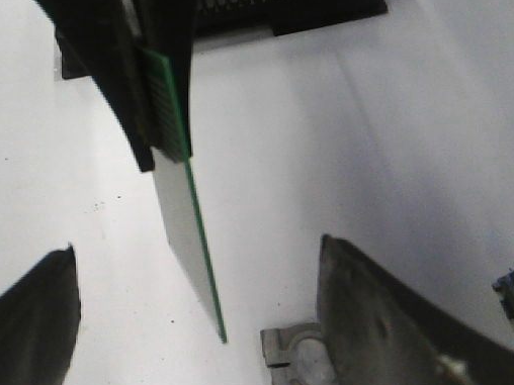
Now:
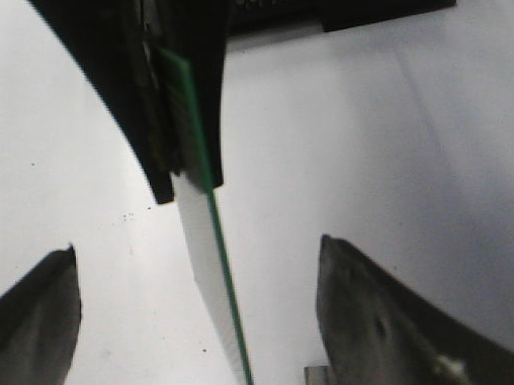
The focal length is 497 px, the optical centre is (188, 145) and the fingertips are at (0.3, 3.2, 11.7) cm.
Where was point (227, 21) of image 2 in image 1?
[192, 25]
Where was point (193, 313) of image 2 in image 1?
[162, 289]
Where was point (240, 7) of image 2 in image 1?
[199, 13]
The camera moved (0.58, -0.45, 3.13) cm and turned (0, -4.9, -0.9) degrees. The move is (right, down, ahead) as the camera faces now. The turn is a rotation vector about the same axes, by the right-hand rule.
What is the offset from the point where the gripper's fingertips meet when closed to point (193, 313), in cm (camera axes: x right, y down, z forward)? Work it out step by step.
In image 1: (162, 289)
Lens distortion: small
Without the rotation = (162, 289) rotated by (0, 4.9, 0.9) degrees = (202, 289)
Disparity in y = 289 - 313 = -24 px
Pixels from centre = 289 - 145 = 144 px
Depth = (focal length * move down - pixels from centre * move ahead) / disparity = (497 * (-0.45) - 144 * 3.13) / (-24) = (-223.65 - 450.72) / (-24) = -674.37 / (-24) = 28.1 cm
Right of the camera = (x - centre x) * depth / focal length = (193 - 188) * 28.1 / 497 = 0.3 cm
Down from the camera = (y - centre y) * depth / focal length = (313 - 145) * 28.1 / 497 = 9.5 cm
Offset = (right, down, depth) - fingertips = (0.3, 9.5, 28.1) - (0.3, 3.2, 11.7) = (0.0, 6.3, 16.4) cm
Would the fingertips close on that exact spot? no
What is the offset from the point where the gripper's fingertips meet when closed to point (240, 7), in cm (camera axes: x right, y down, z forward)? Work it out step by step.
In image 1: (199, 13)
Lens distortion: small
Without the rotation = (199, 13) rotated by (0, 4.9, 0.9) degrees = (244, 13)
Disparity in y = 13 - 7 = 6 px, too small to triangulate
Estimated depth ≈ 34.8 cm
Right of the camera = (x - centre x) * depth / focal length = (240 - 188) * 34.8 / 497 = 3.6 cm
Down from the camera = (y - centre y) * depth / focal length = (7 - 145) * 34.8 / 497 = -9.7 cm
Offset = (right, down, depth) - fingertips = (3.6, -9.7, 34.8) - (0.3, 3.2, 11.7) = (3.3, -12.9, 23.1) cm
Would the fingertips close on that exact spot? no
